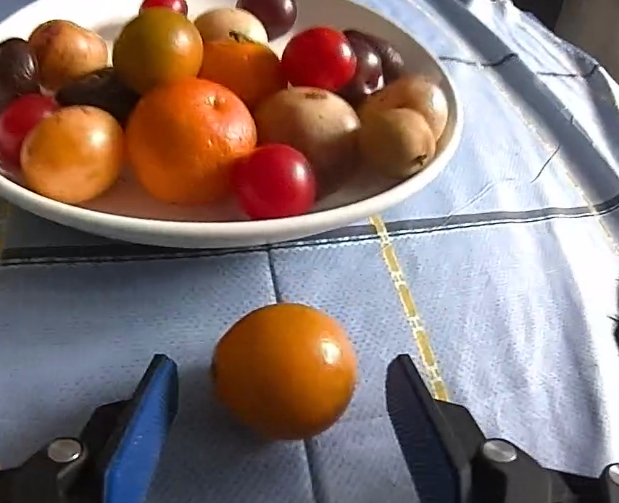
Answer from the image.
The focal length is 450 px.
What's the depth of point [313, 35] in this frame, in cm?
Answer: ~17.0 centimetres
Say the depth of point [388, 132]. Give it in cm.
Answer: ~15.0 centimetres
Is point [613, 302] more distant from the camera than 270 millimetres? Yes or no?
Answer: no
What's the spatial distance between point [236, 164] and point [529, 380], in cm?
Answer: ~13.9 centimetres
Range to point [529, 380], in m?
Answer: ~0.158 metres
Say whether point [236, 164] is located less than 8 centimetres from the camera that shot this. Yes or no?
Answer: no
